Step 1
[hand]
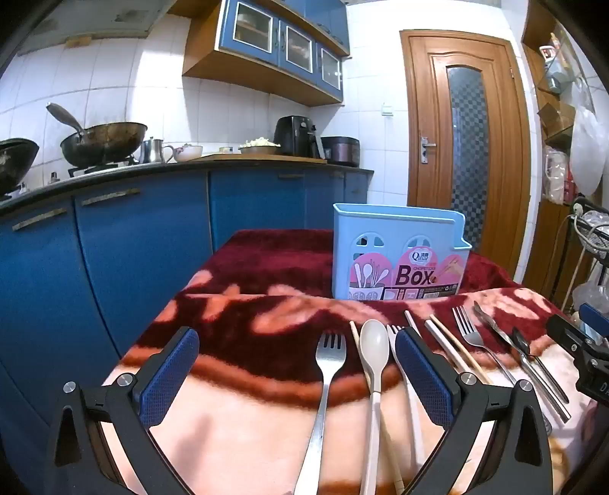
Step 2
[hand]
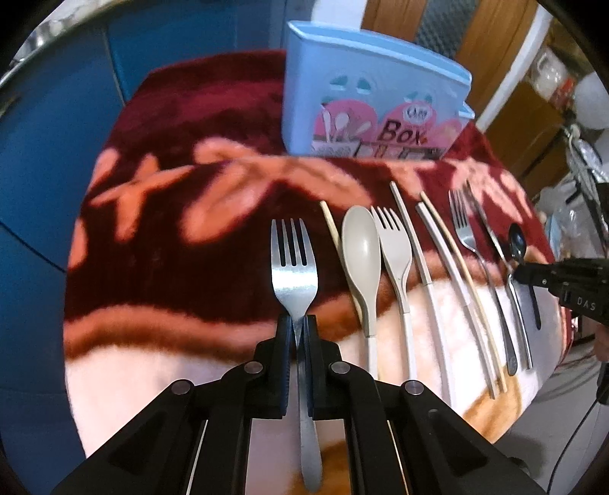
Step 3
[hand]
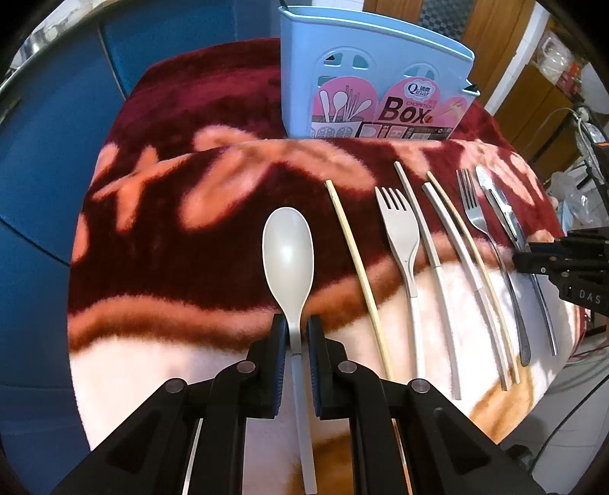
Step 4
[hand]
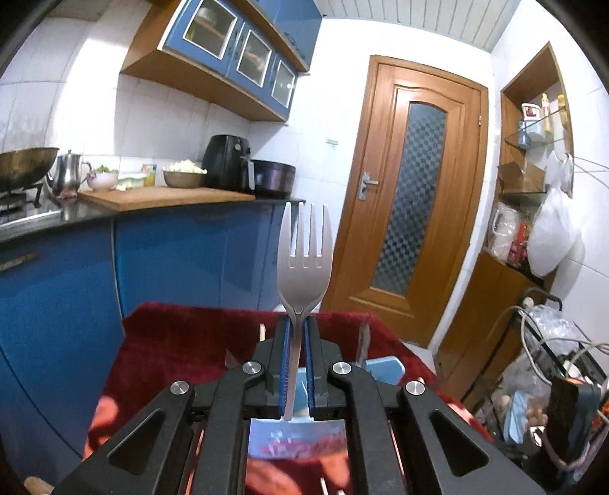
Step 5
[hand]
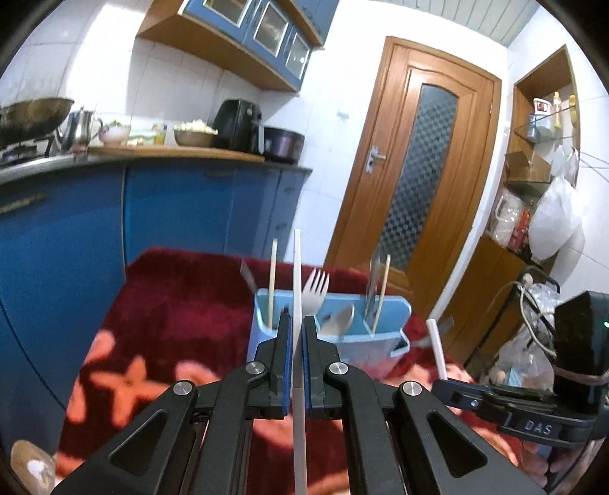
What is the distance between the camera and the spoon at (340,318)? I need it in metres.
0.213

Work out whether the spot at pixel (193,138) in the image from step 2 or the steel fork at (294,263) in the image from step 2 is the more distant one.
spot at pixel (193,138) in the image from step 2

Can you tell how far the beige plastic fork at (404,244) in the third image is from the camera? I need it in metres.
0.134

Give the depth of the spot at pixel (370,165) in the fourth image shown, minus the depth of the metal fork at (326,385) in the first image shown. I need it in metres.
1.193

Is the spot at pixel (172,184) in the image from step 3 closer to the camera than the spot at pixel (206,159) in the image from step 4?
yes

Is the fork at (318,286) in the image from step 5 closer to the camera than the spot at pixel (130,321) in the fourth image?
yes

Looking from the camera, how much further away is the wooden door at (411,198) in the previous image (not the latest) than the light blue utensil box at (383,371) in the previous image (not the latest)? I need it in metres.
1.047

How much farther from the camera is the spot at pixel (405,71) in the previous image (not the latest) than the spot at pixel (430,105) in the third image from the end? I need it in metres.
0.927

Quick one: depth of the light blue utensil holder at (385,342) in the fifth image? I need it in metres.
0.220

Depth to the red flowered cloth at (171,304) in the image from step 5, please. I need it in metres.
0.316

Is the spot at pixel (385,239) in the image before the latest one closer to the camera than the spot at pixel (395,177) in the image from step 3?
no

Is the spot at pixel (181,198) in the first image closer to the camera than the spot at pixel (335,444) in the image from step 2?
no

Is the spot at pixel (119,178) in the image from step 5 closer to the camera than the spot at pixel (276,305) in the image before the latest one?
yes

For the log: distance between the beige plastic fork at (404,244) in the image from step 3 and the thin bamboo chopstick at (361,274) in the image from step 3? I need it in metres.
0.034

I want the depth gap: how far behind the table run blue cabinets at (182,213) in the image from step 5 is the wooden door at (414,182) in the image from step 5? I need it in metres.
0.649

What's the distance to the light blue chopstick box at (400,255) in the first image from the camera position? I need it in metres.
0.254

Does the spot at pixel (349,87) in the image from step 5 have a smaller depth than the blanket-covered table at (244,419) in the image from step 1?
no

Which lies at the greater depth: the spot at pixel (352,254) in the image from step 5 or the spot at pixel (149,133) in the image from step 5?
spot at pixel (352,254) in the image from step 5

